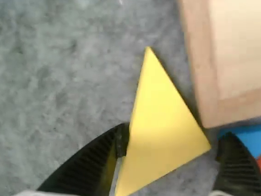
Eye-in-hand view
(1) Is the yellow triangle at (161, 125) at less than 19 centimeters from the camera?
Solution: Yes
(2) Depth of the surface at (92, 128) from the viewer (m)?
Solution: Roughly 0.118 meters
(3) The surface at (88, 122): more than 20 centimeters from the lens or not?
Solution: No
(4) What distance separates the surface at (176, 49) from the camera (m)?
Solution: Roughly 0.096 meters
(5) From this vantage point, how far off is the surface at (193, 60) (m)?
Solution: Roughly 0.091 meters
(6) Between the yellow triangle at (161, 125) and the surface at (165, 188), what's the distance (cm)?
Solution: Roughly 5.8 centimeters
